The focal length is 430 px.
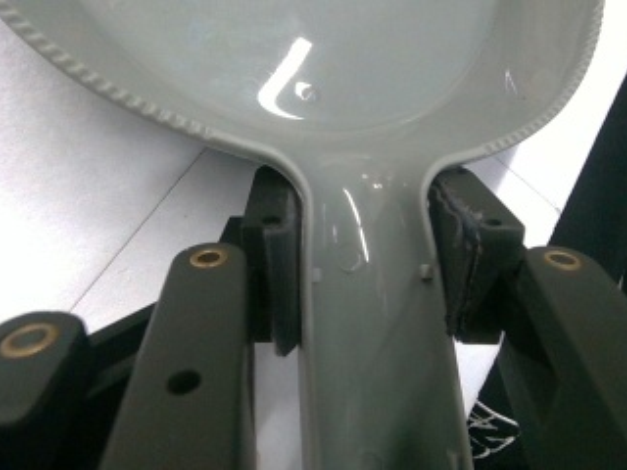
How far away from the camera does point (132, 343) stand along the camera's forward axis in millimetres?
74

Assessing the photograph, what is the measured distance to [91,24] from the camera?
0.331 ft

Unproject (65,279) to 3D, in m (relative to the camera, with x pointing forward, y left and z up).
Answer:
(0.104, 0.059, -0.011)

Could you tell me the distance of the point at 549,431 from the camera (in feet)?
0.208

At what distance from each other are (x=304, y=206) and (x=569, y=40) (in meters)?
0.096

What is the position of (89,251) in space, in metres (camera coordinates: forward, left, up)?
(0.106, 0.055, -0.004)

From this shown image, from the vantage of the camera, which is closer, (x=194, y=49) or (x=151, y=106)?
(x=151, y=106)

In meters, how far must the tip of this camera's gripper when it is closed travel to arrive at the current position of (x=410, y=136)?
0.027

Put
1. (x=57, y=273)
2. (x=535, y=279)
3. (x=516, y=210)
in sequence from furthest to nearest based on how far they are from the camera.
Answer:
(x=516, y=210)
(x=57, y=273)
(x=535, y=279)

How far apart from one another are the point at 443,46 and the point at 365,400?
0.349 ft

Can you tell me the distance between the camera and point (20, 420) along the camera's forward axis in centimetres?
4.8

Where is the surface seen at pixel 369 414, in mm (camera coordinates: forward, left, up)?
(80, -11, -34)

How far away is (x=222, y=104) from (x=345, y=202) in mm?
42

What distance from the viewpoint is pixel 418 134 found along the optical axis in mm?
112

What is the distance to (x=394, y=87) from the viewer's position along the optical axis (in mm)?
122

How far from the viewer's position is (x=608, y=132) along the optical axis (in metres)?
0.251

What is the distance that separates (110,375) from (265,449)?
0.057 meters

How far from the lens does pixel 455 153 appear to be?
10.1 cm

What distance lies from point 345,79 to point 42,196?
3.29 inches

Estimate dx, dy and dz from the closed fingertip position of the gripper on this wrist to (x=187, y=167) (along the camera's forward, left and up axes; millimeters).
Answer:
(9, 44, 14)

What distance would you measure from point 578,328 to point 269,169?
0.072 meters

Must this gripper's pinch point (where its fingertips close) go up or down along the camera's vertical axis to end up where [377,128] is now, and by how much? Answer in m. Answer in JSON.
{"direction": "up", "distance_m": 0.025}

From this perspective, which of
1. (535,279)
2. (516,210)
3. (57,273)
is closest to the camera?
(535,279)

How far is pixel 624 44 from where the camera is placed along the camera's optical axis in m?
0.168

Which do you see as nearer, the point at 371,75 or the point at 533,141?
the point at 371,75

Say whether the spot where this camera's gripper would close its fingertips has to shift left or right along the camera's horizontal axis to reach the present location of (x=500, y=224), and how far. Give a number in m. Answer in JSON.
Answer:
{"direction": "right", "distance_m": 0.025}
